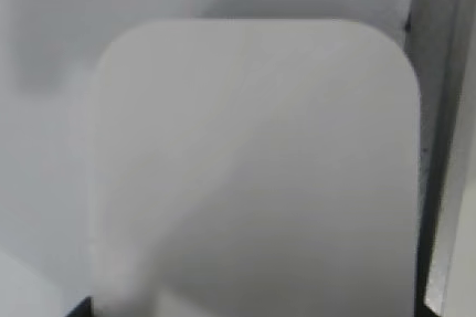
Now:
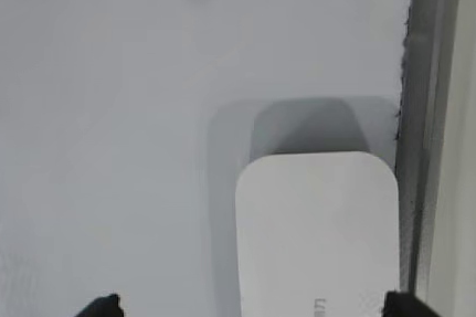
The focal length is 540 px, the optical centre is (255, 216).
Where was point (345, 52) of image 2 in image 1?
out of view
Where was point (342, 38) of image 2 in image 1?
out of view
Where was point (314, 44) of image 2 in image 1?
out of view
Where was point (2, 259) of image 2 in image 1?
out of view
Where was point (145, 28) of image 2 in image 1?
out of view
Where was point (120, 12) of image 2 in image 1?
out of view
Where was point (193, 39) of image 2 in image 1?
out of view
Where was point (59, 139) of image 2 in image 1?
out of view
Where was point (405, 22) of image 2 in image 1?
out of view
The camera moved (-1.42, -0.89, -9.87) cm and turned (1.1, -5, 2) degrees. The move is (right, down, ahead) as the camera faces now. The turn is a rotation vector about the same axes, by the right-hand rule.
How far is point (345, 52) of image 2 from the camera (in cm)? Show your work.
Same point in image 1: out of view, so can't triangulate
Estimated depth ≈ 20.9 cm
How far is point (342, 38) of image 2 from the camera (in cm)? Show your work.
Same point in image 1: out of view, so can't triangulate
Estimated depth ≈ 20.8 cm
